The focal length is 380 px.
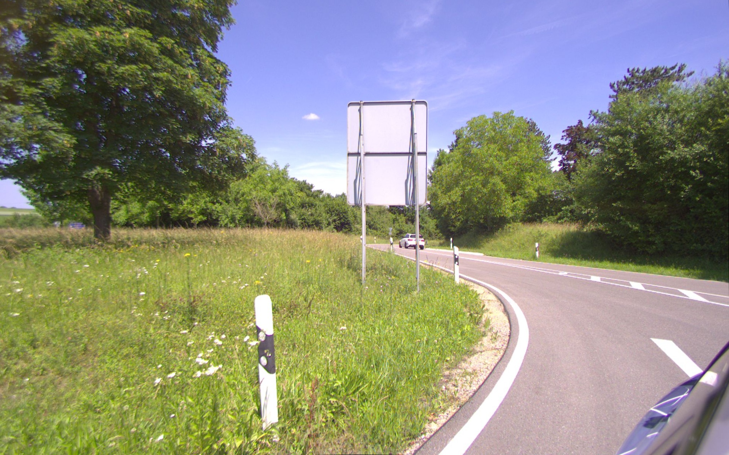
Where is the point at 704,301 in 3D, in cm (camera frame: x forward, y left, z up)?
(809, -739, -162)

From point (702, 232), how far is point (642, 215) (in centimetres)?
275

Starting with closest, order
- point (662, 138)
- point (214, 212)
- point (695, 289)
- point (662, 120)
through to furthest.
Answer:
point (695, 289), point (662, 138), point (662, 120), point (214, 212)

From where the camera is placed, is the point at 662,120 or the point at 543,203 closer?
the point at 662,120

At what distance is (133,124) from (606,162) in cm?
2286

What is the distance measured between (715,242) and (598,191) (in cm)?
576

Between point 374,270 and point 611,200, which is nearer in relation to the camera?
point 374,270

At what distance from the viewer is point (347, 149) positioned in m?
9.24

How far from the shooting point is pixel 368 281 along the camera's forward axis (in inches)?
361

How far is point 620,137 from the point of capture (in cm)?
1911

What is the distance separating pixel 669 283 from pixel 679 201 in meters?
9.42

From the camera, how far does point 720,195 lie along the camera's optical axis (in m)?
16.3

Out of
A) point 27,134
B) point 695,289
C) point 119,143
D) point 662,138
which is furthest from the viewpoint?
point 662,138

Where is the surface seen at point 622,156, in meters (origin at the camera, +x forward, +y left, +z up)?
(19.08, -13.31, 3.26)

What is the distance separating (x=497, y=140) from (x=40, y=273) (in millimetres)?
35160

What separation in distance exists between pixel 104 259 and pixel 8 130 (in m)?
4.21

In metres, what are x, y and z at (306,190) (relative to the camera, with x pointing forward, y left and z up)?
(65.61, 9.18, 5.46)

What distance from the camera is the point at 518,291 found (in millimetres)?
8875

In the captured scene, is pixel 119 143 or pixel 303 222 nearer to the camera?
pixel 119 143

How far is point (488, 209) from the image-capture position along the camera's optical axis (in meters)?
35.5

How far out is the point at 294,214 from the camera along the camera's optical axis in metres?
50.0

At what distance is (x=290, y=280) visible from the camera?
736 centimetres

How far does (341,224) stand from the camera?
6165 centimetres
